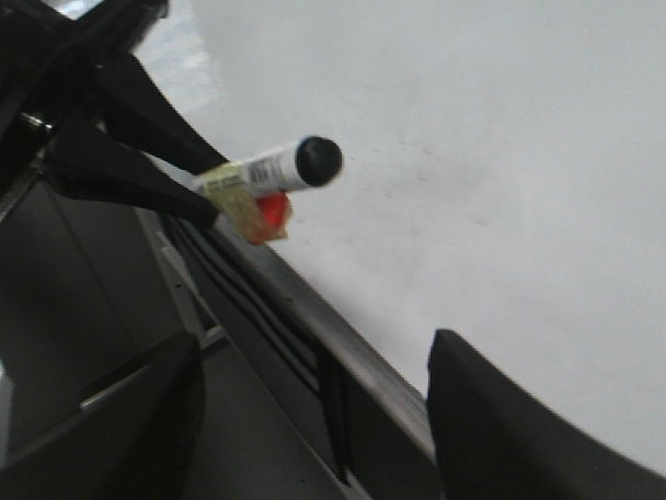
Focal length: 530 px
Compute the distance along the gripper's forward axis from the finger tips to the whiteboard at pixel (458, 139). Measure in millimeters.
175 mm
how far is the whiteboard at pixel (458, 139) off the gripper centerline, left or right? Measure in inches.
2.9 in to the right
